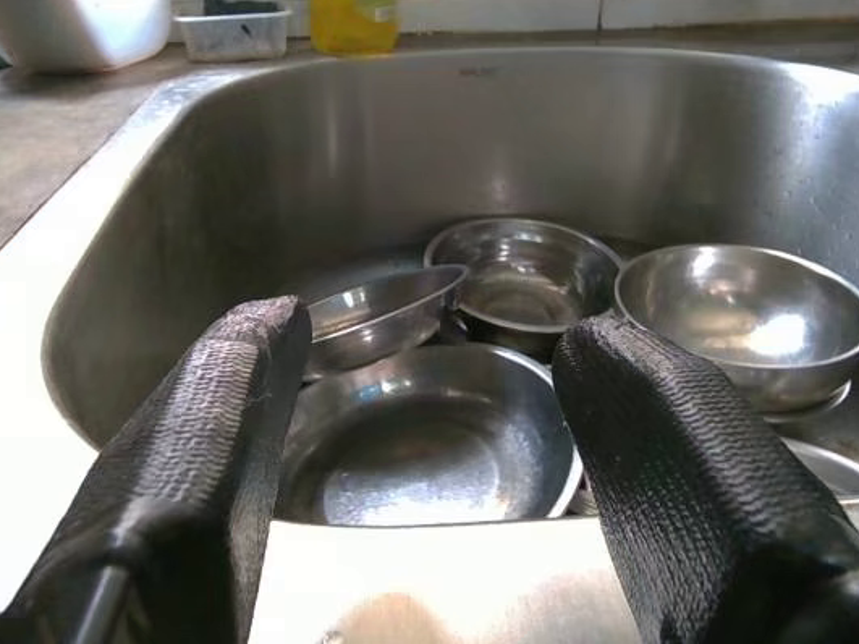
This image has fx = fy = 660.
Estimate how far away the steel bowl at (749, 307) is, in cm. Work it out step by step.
Actual size ≈ 14.3 cm
Opposite edges: (666, 247), (848, 379)
Size in pixels = √((848 - 666)² + (379 - 247)²) = 225 px
Distance from the camera = focal length × actual size / size in pixels = 660 × 14.3 / 225 = 41.9 cm
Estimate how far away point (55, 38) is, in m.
0.438
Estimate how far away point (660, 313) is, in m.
0.469
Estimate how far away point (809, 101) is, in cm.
46.1
